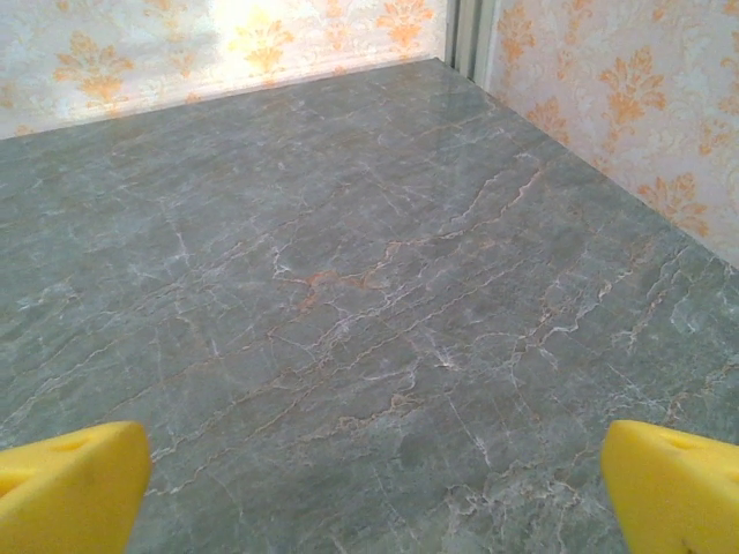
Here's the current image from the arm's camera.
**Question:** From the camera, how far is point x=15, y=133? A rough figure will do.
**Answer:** 15 in.

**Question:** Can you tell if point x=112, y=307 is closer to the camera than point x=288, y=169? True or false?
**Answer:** True.

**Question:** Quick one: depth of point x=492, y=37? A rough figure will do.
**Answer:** 18 in.

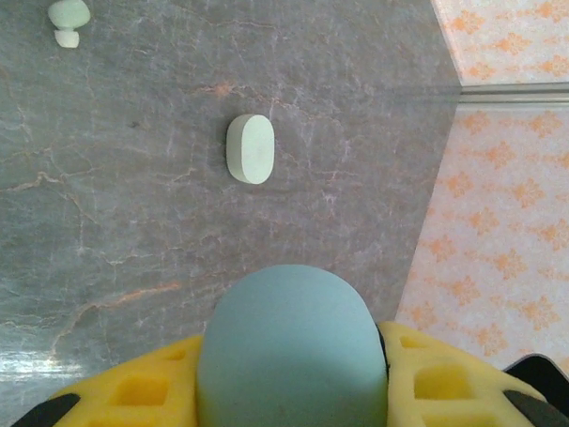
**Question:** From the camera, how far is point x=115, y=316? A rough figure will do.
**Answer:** 11 in.

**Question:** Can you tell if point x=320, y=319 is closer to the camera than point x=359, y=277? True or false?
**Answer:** True.

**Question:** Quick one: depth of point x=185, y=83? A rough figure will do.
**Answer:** 11 in.

